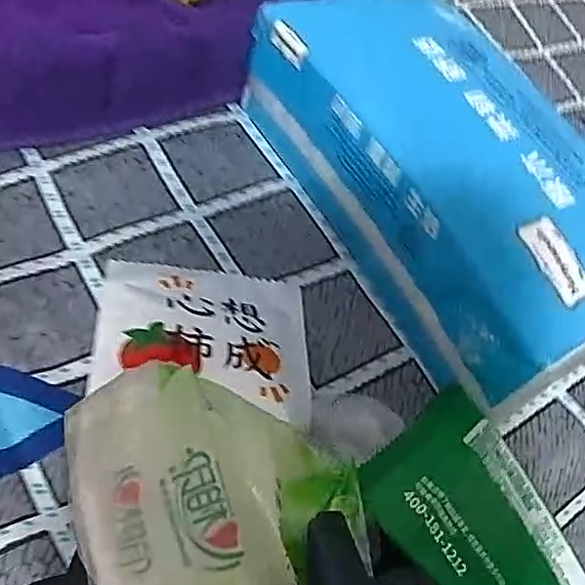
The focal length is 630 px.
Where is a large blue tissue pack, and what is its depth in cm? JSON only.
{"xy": [452, 181], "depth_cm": 16.5}
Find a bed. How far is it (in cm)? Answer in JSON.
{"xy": [73, 212], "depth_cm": 20.9}
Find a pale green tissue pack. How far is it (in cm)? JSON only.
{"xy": [191, 540], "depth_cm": 10.6}
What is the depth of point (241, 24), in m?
0.21
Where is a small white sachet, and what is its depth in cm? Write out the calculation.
Location: (206, 340)
Edge pixels: (97, 324), (308, 357)
Size in the image = √((308 - 97)² + (357 - 324)²) = 214 px
Real size ≈ 6.5 cm
Distance = focal length · real size / size in the image = 630 · 6.5 / 214 = 19.1 cm
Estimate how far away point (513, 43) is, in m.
0.30
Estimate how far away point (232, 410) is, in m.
0.12
